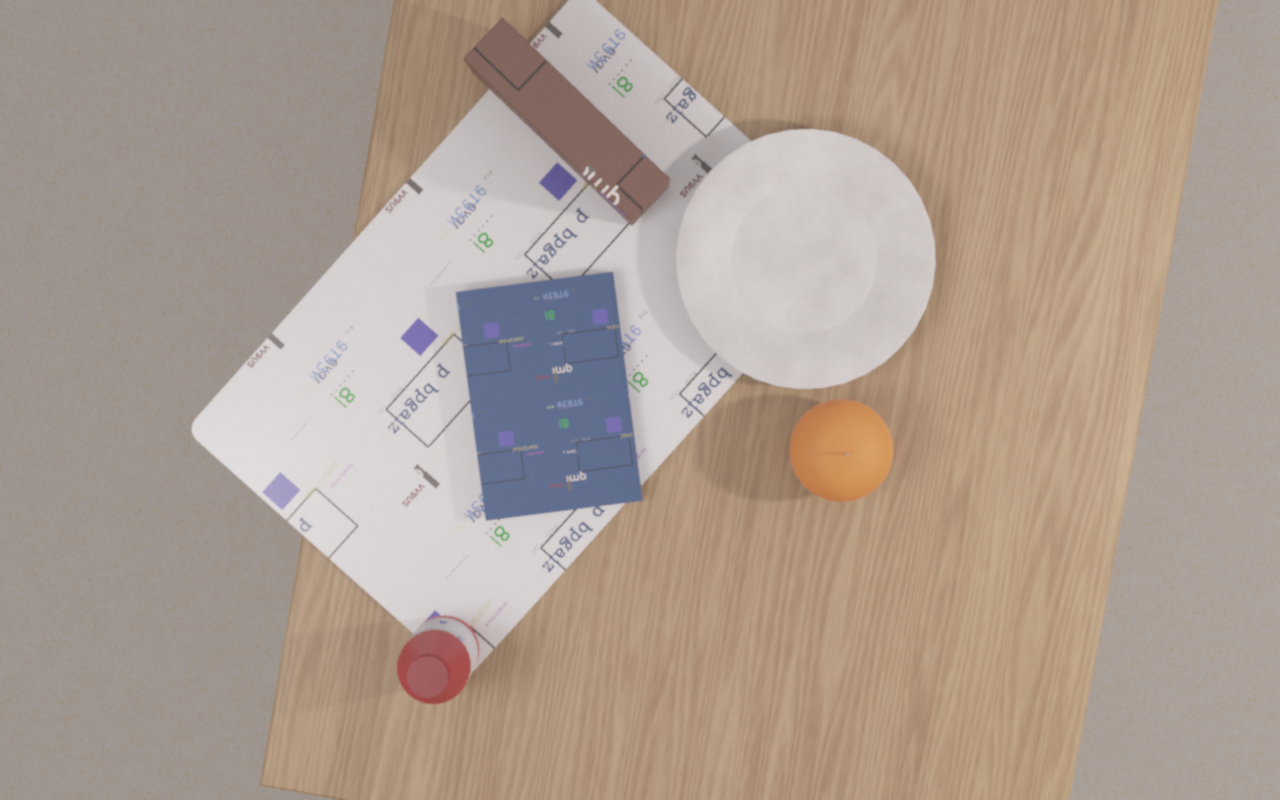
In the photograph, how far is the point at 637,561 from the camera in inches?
62.29

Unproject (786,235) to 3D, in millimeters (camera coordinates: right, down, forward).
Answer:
(113, -127, 1565)

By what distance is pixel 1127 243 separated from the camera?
1.571 metres

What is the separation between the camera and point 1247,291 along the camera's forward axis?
7.246 feet

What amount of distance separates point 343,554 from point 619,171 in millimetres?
375

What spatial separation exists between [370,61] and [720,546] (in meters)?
0.865

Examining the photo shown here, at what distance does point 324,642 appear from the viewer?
1.586 m

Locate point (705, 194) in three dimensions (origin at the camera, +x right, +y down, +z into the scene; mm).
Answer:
(50, -157, 1549)

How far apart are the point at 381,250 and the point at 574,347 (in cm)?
16.9

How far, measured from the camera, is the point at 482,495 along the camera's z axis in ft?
5.127

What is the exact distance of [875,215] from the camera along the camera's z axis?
1.561 metres

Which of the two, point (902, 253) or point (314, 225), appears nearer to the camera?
point (902, 253)

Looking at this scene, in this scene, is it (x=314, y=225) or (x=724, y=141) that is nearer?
(x=724, y=141)

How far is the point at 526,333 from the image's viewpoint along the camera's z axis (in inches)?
61.34

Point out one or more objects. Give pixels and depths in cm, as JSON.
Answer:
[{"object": "bottle", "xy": [438, 659], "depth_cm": 145.8}, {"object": "plate", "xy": [805, 258], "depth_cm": 156.6}]

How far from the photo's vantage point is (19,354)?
87.31 inches

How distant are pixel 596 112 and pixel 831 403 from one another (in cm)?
28.1
